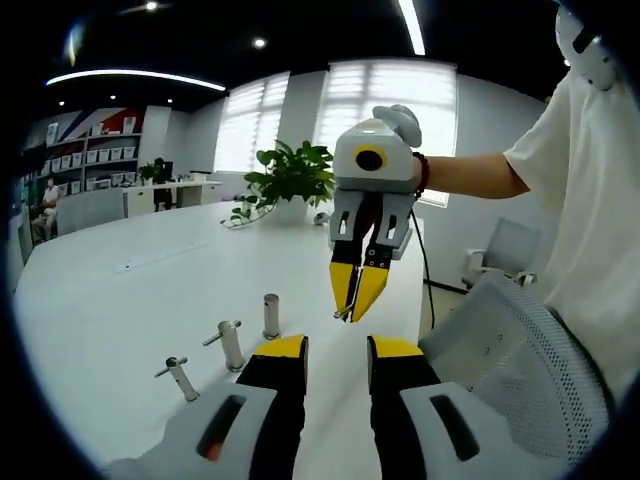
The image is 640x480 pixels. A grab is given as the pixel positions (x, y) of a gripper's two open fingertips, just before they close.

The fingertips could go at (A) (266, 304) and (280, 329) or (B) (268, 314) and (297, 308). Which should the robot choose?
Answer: A

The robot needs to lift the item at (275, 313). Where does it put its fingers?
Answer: [[255, 305], [289, 327]]

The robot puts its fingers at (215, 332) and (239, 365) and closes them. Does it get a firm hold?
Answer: Yes

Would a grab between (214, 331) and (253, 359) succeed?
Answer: Yes

